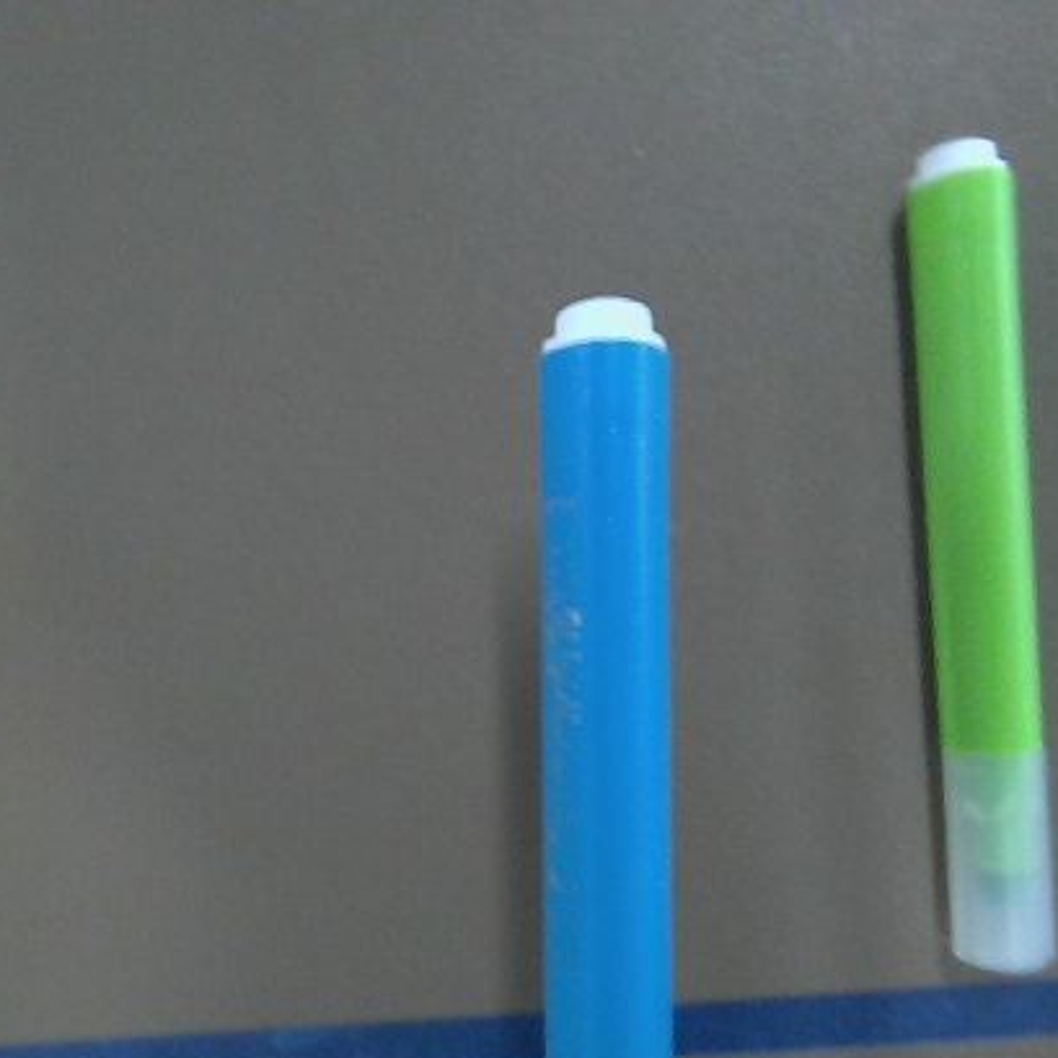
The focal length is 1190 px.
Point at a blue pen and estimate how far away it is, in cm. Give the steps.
Location: (604, 368)
Opposite edges: (545, 769), (669, 769)
Size in the image = 669 − 545 = 124 px
Physical size ≈ 1.4 cm
Distance from the camera = focal length × physical size ÷ size in the image = 1190 × 1.4 ÷ 124 = 13.4 cm
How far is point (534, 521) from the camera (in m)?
0.202
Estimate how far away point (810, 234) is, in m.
0.196
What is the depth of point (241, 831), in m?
0.209
